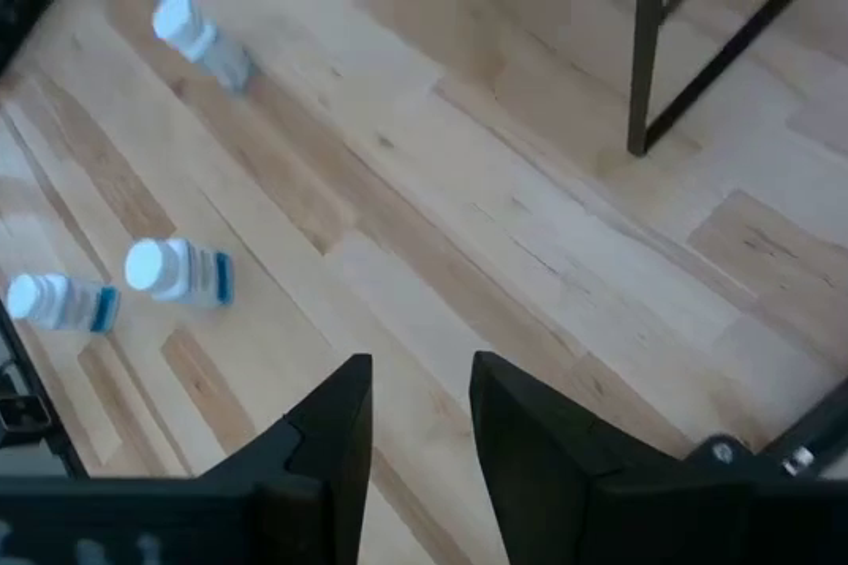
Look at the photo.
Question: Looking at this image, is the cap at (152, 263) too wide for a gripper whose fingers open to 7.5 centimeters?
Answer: no

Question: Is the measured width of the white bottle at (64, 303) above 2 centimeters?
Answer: yes

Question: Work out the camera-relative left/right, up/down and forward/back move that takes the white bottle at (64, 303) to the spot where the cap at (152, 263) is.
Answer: 11.4 centimeters right, 3.2 centimeters up, 7.5 centimeters back

